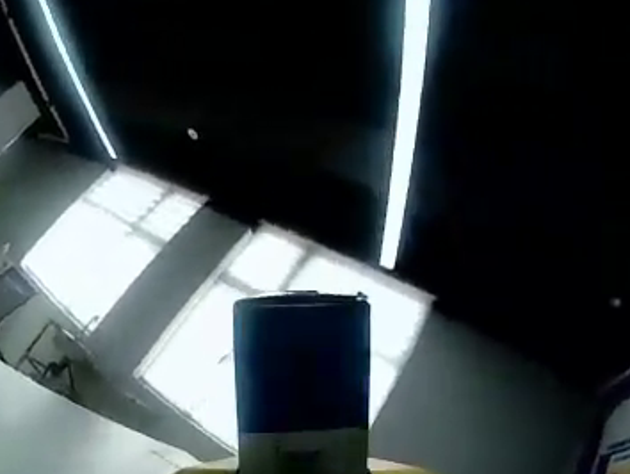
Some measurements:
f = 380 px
The picture puts the small medicine box at pixel (303, 401) at a depth of 0.3 feet.
The distance between the lens and pixel (18, 113) is 14.2 feet.
Looking through the camera, pixel (429, 337) is about 8.9 feet away.
The estimated distance from the small medicine box at pixel (303, 401) to pixel (18, 113) is 21.7 feet.
Checking pixel (445, 214) against pixel (121, 139), the one with less depth is pixel (445, 214).
Pixel (422, 287) has a depth from the camera of 9.9 feet.
